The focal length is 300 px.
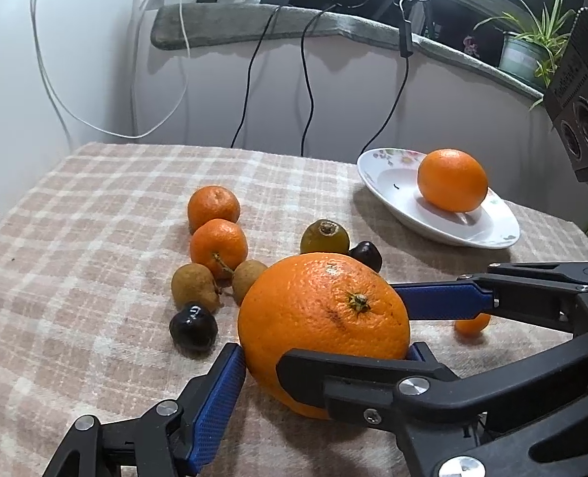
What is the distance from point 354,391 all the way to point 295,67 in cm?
49.6

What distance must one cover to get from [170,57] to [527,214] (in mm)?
631

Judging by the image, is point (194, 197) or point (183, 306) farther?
point (194, 197)

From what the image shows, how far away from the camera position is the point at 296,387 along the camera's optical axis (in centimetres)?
8.6

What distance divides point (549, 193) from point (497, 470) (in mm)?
801

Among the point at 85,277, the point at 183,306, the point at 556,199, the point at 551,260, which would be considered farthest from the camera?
the point at 556,199

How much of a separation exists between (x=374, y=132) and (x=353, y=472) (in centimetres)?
51.8

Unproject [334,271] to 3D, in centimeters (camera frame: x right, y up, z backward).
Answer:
(1.6, -1.3, -11.5)

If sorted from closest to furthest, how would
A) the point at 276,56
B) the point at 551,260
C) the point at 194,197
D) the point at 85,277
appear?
the point at 85,277, the point at 194,197, the point at 551,260, the point at 276,56

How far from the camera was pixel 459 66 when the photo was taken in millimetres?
409

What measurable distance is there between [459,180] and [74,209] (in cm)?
36.7

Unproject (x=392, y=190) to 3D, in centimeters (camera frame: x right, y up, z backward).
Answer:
(10.3, 5.2, -30.6)

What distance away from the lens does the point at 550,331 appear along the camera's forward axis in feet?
0.582

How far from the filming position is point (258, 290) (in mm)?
116

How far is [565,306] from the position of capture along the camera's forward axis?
3.07 inches

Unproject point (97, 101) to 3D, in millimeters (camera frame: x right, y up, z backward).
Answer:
(-308, 218, -364)

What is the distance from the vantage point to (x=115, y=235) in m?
0.208

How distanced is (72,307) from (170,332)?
0.078 metres

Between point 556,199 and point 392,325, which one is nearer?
point 392,325

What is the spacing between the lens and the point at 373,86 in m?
0.456

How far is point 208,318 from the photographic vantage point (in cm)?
14.3

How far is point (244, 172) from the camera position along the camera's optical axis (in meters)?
0.302

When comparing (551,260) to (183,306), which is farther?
(551,260)
